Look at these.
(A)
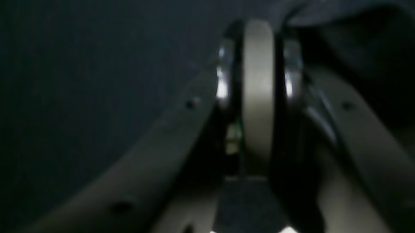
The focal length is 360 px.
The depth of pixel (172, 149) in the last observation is 0.074 metres.
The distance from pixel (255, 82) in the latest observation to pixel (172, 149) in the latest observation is 0.031 metres.
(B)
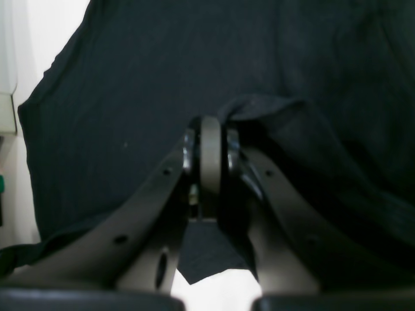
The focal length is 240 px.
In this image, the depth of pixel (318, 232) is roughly 0.058 metres.
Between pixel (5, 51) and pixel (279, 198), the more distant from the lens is pixel (5, 51).
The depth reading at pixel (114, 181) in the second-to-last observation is 0.067 metres.
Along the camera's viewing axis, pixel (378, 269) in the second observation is 0.048 metres out.
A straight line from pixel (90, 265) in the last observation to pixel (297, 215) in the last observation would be 0.051 metres long.
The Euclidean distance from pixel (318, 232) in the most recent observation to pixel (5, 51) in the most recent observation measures 0.711 metres.
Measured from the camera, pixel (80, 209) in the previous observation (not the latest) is 0.062 metres away.
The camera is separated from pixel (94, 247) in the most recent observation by 0.056 metres.
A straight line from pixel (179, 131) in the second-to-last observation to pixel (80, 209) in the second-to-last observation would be 0.025 metres long.
